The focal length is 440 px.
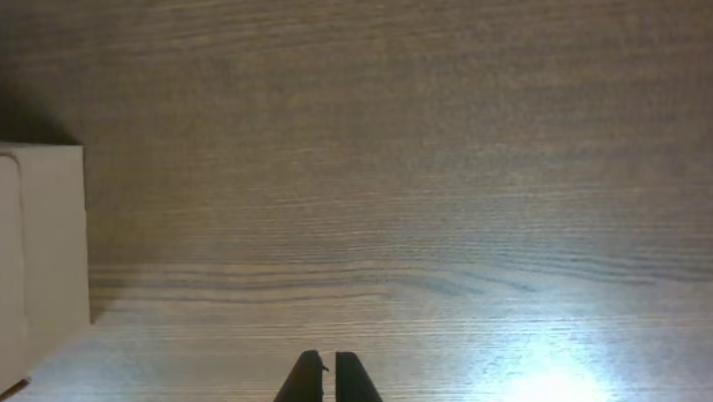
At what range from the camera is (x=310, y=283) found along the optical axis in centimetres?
30.2

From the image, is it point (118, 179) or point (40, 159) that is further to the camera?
point (118, 179)

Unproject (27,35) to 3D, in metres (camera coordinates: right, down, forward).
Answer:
(-0.222, -0.111, 0.280)

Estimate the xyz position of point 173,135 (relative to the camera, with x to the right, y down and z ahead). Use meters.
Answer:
(-0.124, -0.044, 0.288)

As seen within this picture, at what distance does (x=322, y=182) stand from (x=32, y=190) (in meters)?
0.172

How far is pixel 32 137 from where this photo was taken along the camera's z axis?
0.952 ft

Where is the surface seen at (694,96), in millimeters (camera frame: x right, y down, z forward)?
(207, -64, 279)

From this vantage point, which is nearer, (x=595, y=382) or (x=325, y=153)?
(x=325, y=153)

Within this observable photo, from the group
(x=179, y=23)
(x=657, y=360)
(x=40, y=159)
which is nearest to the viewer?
(x=40, y=159)

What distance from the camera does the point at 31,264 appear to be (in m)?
0.243

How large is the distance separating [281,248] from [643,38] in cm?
26.2

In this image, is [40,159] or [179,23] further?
[179,23]

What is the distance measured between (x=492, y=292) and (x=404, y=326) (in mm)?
64

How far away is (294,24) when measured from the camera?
27.7 centimetres

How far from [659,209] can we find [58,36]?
0.410 meters

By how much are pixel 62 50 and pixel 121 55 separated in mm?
42

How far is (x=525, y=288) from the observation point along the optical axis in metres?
0.299

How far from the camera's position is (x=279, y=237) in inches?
11.70

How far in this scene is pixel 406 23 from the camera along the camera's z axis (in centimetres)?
27.6

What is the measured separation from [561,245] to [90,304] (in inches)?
13.21

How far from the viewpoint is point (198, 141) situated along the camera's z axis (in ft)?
0.947

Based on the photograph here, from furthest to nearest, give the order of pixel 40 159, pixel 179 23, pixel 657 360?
pixel 657 360
pixel 179 23
pixel 40 159

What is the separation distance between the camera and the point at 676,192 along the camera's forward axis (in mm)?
288
